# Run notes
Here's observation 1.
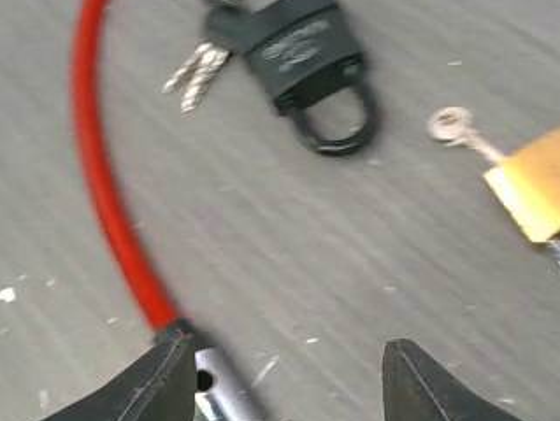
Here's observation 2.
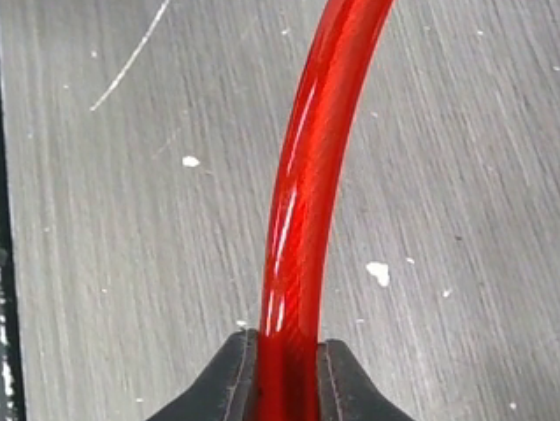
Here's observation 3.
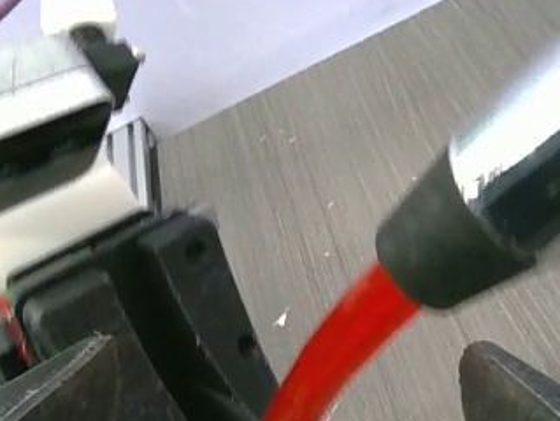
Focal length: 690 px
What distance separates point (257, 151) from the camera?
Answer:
About 72.2 cm.
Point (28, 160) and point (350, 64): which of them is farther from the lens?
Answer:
Point (350, 64).
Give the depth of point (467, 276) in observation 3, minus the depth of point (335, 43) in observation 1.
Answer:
-23.0 cm.
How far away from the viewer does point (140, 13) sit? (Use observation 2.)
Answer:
About 35.5 cm.
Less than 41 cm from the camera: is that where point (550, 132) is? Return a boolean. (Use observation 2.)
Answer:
True
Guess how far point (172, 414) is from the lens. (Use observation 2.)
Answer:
About 9.6 cm.
